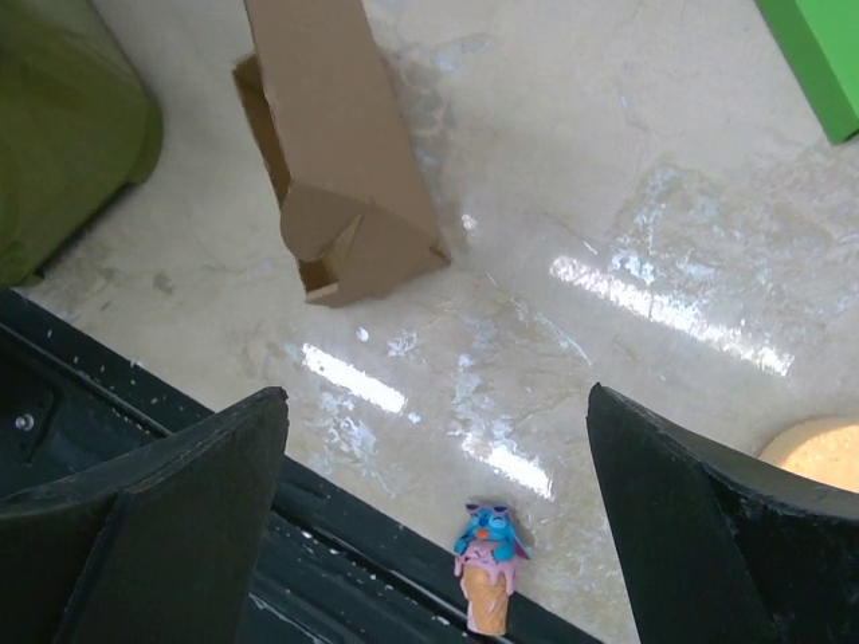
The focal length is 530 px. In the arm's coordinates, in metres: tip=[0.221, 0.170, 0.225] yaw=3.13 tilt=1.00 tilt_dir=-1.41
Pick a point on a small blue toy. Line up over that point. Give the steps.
Small blue toy: pixel (490, 523)
Going straight down, the gripper lands at: (521, 388)
Gap right in the picture ≈ -0.018 m
Gap up in the picture ≈ -0.085 m
Picture right, in the arm's axes = (cos(yaw), sin(yaw)) = (cos(3.13), sin(3.13)) = (-1.000, 0.012)
Picture up, in the arm's axes = (-sin(yaw), cos(yaw)) = (-0.012, -1.000)
Move = gap right * picture right + gap up * picture up = -0.018 * (-1.000, 0.012) + (-0.085) * (-0.012, -1.000) = (0.019, 0.085) m
Target = tip + move = (0.221, 0.170) + (0.019, 0.085) = (0.240, 0.255) m
Length of the move = sqrt(0.019^2 + 0.085^2) = 0.087 m
Lined up before moving (within 0.02 m)? 0.087 >= 0.02, so no
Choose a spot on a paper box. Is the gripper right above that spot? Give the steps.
Paper box: pixel (353, 181)
Going straight down, the gripper lands at: (521, 388)
Gap right in the picture ≈ -0.056 m
Gap up in the picture ≈ 0.092 m
Picture right, in the arm's axes = (cos(yaw), sin(yaw)) = (cos(3.13), sin(3.13)) = (-1.000, 0.012)
Picture up, in the arm's axes = (-sin(yaw), cos(yaw)) = (-0.012, -1.000)
Move = gap right * picture right + gap up * picture up = -0.056 * (-1.000, 0.012) + 0.092 * (-0.012, -1.000) = (0.055, -0.093) m
Target = tip + move = (0.221, 0.170) + (0.055, -0.093) = (0.276, 0.077) m
Length of the move = sqrt(0.055^2 + (-0.093)^2) = 0.108 m
Lined up (within 0.02 m)? 0.108 >= 0.02, so no
